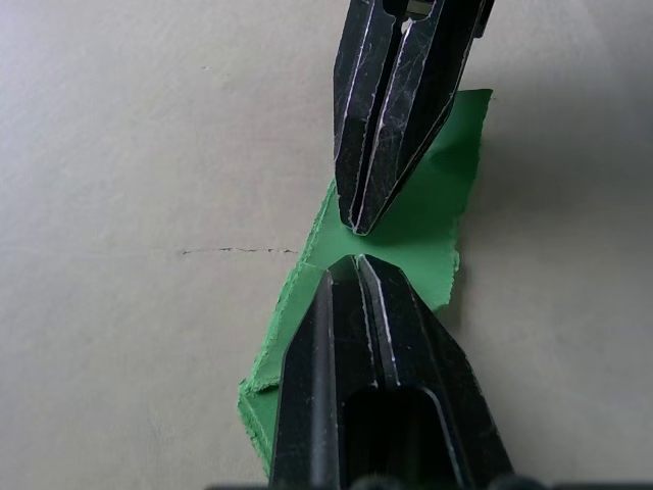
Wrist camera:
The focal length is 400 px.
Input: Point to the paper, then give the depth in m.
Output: 393,243, 0.11 m
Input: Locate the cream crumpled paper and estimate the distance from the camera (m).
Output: The camera can't see the cream crumpled paper from here.
